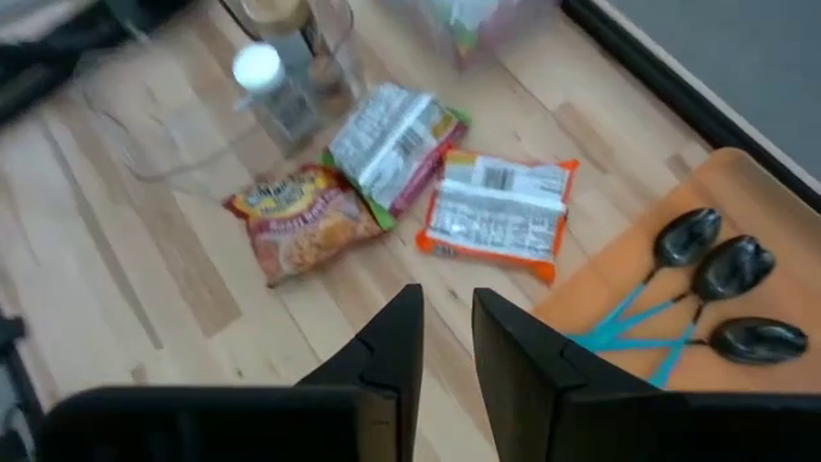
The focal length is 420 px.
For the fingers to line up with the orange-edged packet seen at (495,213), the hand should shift 7.2 cm to the right.
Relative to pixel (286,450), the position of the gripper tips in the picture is higher.
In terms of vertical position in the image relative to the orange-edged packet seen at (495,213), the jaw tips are further down.
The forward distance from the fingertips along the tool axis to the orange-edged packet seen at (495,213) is 29.5 cm.
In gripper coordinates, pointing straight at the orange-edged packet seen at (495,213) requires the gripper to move down.
